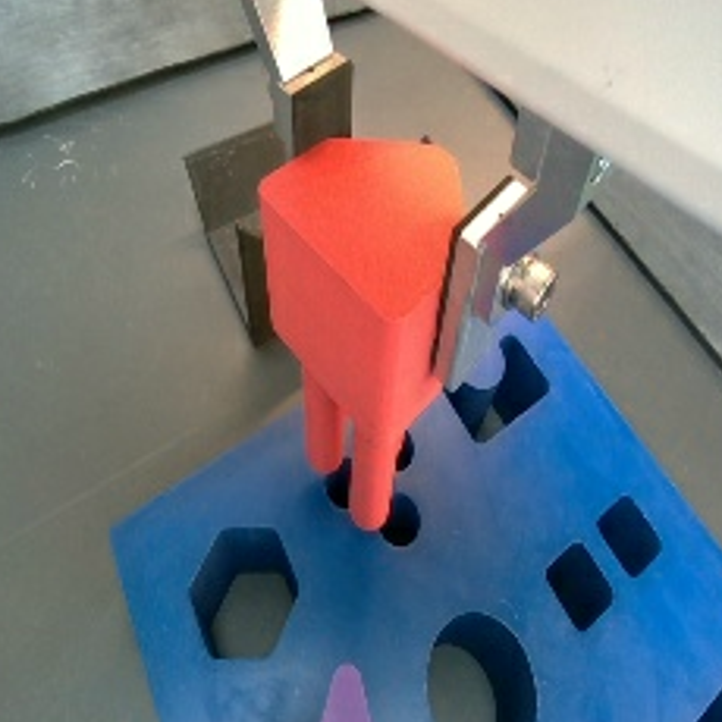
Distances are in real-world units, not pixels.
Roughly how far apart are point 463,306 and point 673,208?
1.044 ft

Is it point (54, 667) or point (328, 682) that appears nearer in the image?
point (328, 682)

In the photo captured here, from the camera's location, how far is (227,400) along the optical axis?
11.39 inches

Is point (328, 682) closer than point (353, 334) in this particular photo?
No

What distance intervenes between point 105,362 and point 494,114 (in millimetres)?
344

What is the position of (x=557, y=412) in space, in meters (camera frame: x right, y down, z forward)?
(0.097, 0.019, 0.244)

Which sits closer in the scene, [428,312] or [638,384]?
[428,312]

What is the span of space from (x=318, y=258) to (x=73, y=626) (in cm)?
20.2

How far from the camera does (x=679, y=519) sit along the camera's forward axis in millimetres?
224

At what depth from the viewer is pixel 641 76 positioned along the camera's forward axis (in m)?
0.062

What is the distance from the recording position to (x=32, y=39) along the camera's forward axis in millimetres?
369

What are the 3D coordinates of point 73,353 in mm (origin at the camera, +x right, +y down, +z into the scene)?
(-175, -4, 295)

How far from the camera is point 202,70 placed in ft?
1.405

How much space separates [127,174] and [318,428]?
0.272 meters

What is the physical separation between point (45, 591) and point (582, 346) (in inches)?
12.95

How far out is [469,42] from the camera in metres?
0.077

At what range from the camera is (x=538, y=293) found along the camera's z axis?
0.348ft

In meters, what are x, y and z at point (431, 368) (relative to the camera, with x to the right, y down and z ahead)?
(0.019, 0.002, 0.134)

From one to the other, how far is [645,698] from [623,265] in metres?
0.244

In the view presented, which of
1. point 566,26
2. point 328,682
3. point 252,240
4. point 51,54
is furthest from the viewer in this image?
point 51,54

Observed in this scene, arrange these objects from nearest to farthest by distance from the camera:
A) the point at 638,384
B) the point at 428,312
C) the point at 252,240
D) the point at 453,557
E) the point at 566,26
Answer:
the point at 566,26, the point at 428,312, the point at 453,557, the point at 252,240, the point at 638,384

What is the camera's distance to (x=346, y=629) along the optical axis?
192mm

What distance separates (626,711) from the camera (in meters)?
0.187
